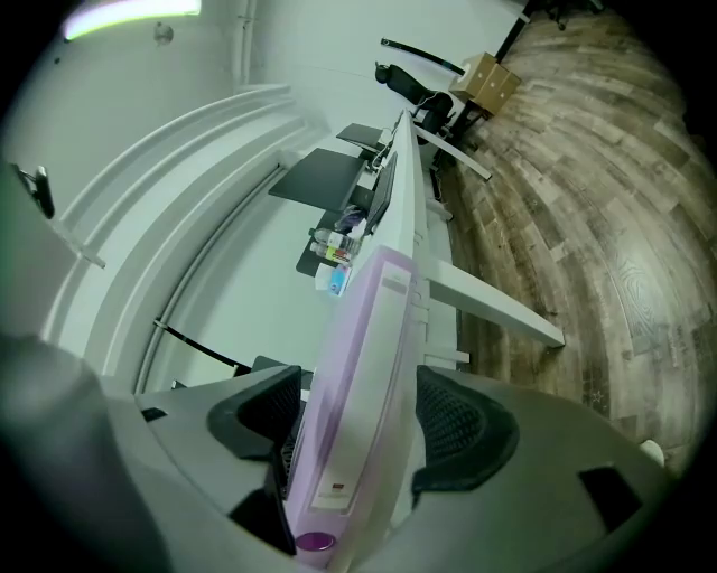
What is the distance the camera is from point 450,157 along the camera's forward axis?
1596 mm

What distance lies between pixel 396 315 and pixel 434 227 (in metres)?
1.48

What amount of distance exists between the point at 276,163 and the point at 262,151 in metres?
0.19

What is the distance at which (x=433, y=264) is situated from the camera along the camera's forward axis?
25.1cm

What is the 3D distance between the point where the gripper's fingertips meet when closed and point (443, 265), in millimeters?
227

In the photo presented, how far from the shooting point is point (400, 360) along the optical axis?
10.2 centimetres

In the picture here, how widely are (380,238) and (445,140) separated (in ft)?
7.21

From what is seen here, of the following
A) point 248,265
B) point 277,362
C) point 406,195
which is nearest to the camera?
point 406,195

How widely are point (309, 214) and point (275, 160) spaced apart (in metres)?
0.82

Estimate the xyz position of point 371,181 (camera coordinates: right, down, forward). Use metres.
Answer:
(0.113, -0.765, 1.154)

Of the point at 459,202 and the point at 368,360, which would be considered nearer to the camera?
the point at 368,360

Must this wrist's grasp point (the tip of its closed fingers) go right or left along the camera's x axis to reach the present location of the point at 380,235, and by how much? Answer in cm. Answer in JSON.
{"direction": "right", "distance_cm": 6.0}

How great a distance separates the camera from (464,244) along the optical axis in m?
1.13

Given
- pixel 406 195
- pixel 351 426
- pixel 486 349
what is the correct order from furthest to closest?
pixel 486 349
pixel 406 195
pixel 351 426

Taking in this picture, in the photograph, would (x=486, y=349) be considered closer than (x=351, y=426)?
No

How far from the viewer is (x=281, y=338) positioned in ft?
2.86

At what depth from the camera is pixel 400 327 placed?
10.8 centimetres

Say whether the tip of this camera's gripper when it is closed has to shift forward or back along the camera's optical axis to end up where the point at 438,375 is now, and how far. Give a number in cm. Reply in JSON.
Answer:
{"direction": "back", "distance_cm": 3.3}

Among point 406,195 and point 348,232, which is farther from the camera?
point 348,232

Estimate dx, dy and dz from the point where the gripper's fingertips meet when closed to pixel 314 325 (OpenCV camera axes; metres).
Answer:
(-0.237, 0.187, 0.843)

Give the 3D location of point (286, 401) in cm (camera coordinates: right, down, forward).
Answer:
(-3.2, 5.3, 6.5)

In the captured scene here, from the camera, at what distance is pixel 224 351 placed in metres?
0.75

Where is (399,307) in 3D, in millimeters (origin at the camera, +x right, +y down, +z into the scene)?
(29, 16, 112)

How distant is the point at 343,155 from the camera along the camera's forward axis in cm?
84.3

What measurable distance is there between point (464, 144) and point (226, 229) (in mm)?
2446

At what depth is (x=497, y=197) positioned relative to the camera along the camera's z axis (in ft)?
2.88

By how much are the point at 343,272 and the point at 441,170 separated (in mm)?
2050
